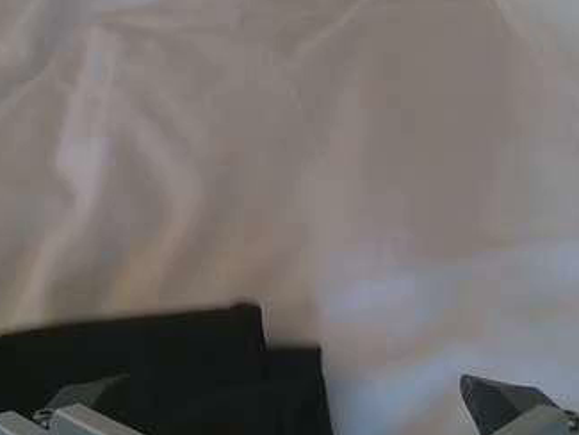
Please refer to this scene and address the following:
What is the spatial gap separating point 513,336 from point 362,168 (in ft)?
0.326

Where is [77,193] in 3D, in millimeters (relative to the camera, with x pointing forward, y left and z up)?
(317, 97, 11)

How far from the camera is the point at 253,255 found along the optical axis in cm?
28.3

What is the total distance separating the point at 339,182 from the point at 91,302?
0.115m

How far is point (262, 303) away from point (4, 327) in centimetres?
10.4

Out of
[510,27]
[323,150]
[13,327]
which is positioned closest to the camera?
[13,327]

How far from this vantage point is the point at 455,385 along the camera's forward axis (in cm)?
23.6

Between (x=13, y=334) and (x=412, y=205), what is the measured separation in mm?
165

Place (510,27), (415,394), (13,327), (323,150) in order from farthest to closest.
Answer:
(510,27) → (323,150) → (13,327) → (415,394)

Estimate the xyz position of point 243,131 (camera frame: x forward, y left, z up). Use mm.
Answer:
(331, 22, 41)

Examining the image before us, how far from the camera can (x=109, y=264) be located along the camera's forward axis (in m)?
0.288

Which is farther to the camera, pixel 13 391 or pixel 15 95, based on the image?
pixel 15 95

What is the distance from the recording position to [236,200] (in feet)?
0.996

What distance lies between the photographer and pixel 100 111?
35.6cm

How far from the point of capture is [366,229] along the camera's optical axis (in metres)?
0.285

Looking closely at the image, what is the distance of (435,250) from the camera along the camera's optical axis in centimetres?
27.5

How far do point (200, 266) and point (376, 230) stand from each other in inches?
2.87

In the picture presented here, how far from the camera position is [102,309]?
275 millimetres

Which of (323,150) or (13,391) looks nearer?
(13,391)

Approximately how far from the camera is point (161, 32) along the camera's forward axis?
405 mm

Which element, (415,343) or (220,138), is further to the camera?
(220,138)

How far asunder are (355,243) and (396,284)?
0.083 feet

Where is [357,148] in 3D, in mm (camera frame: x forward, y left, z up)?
(315, -30, 30)
